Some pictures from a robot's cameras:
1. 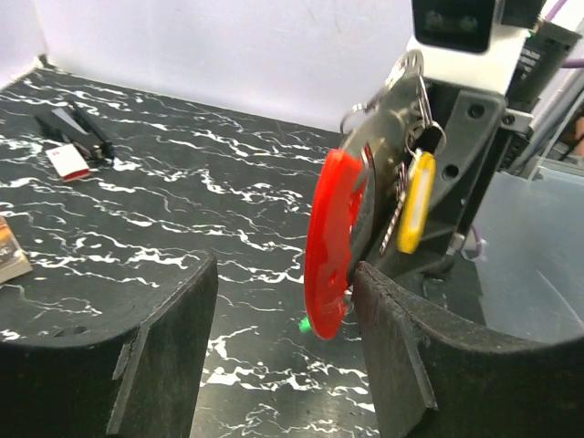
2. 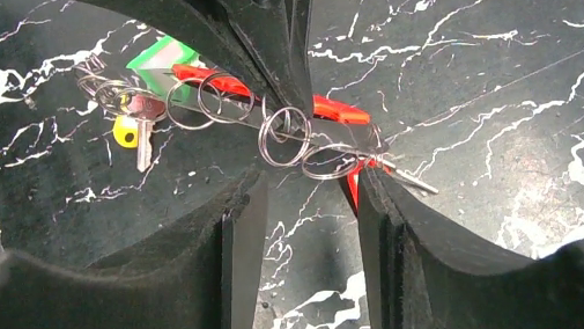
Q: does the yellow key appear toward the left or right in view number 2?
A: Left
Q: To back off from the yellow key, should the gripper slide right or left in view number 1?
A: Left
